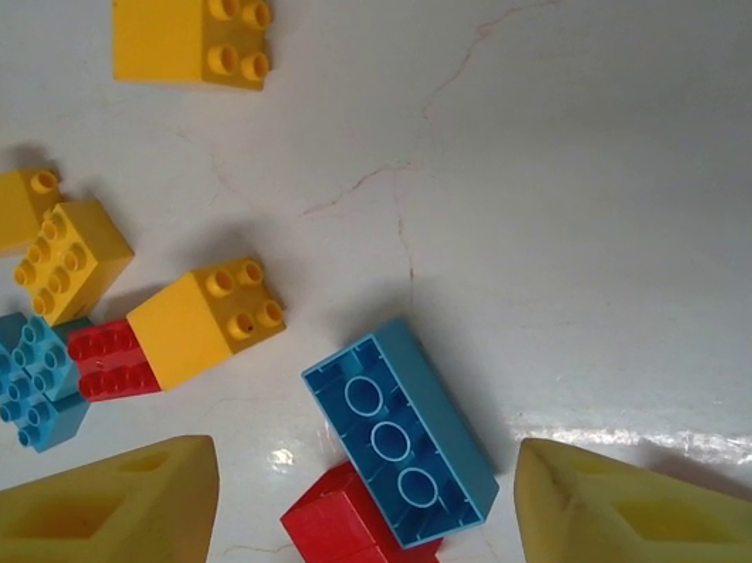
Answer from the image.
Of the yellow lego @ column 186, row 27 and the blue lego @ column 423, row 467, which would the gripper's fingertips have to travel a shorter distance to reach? The blue lego.
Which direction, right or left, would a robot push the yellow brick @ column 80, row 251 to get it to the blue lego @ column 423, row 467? Right.
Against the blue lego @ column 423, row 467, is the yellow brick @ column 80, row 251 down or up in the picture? Up.
